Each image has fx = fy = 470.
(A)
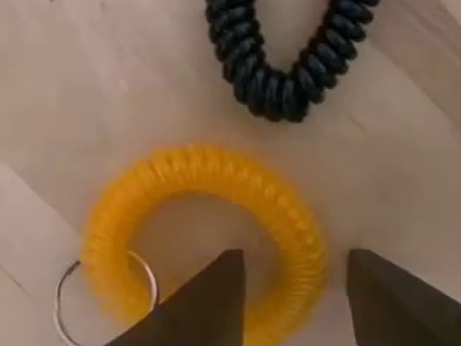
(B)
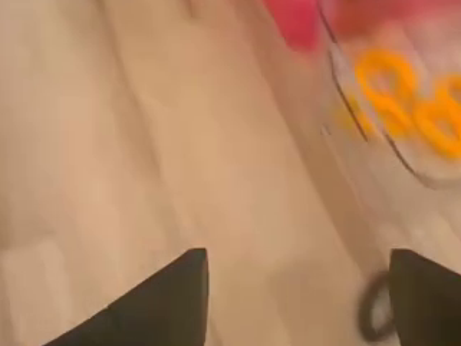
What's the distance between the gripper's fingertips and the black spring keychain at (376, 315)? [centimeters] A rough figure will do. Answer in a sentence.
Distance from the claw tips to the black spring keychain at (376, 315) is estimated at 26 cm.
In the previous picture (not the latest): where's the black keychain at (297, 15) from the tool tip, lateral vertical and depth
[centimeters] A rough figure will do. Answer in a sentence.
In the tool frame, the black keychain at (297, 15) is offset from the fingertips by 0 cm to the left, 6 cm up and 2 cm forward.
